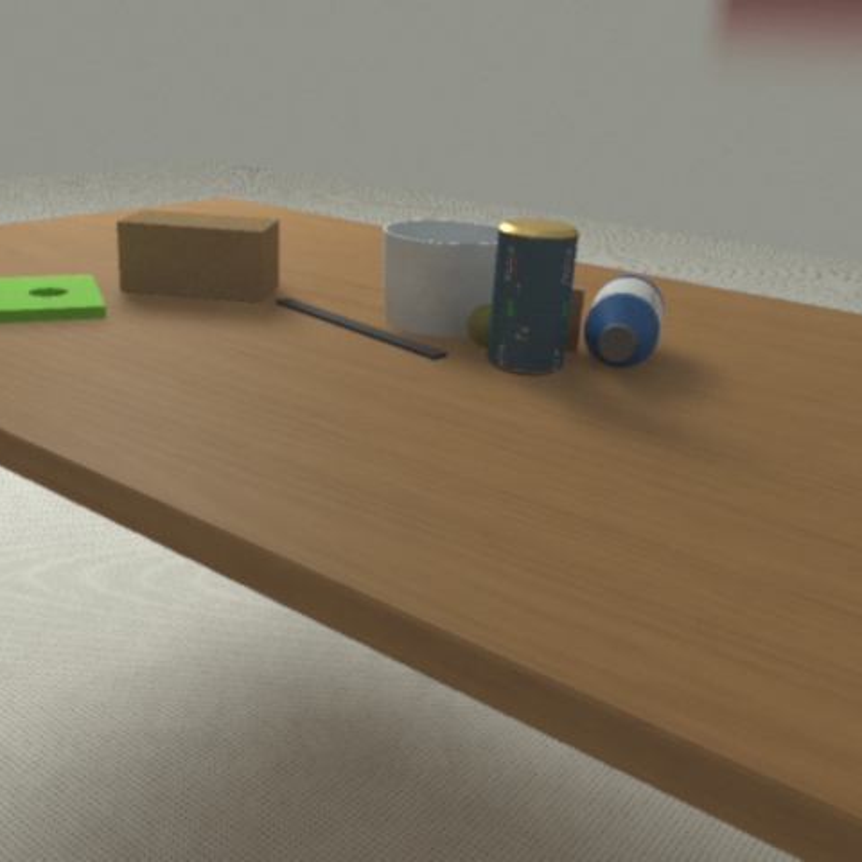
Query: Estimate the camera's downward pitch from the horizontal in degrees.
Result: 21
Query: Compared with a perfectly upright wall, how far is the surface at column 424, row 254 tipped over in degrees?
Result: 1
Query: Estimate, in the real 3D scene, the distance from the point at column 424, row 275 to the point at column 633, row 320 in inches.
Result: 8
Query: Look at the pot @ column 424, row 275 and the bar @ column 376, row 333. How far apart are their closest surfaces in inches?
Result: 1
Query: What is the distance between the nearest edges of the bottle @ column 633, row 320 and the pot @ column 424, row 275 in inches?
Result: 3
